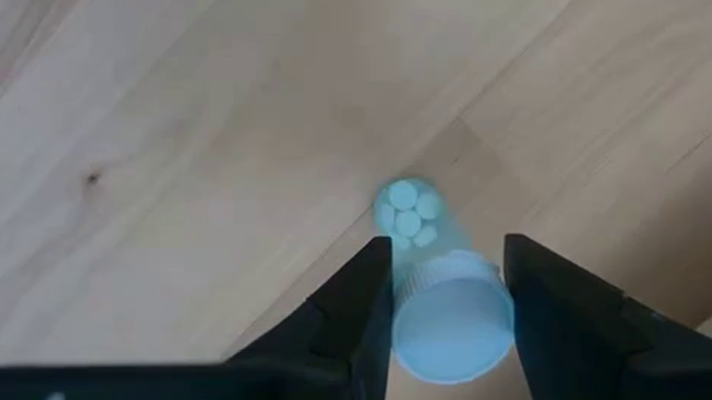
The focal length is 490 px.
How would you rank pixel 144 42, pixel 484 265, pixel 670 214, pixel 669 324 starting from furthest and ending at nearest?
pixel 670 214, pixel 144 42, pixel 484 265, pixel 669 324

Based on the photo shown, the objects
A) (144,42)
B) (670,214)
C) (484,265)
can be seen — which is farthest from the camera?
(670,214)

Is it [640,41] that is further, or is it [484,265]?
[640,41]

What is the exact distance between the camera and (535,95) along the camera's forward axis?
13.6 cm

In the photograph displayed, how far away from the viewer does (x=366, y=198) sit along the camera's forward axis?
145mm

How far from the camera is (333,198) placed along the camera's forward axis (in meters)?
0.145

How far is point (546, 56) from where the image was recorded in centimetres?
13.2

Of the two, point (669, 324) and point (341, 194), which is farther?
point (341, 194)

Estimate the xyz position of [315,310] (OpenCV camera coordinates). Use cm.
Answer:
(-0.6, 1.6, 7.3)

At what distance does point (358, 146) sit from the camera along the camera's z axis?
139mm

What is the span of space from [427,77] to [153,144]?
0.077 metres

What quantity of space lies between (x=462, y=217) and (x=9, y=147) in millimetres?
127

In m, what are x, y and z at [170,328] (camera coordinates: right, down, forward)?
(-0.057, 0.040, 0.158)

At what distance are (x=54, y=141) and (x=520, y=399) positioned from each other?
170 mm

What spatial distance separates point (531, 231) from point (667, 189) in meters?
0.047

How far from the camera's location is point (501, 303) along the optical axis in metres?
0.093

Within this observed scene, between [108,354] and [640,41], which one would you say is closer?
[640,41]

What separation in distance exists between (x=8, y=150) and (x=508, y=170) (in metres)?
0.139

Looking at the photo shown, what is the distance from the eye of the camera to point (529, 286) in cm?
8.6

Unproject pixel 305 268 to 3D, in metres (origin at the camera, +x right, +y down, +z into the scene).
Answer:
(-0.015, 0.021, 0.153)

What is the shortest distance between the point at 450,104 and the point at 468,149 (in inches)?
0.58

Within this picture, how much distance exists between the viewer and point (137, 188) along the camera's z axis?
0.465 feet

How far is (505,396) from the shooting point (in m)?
0.174
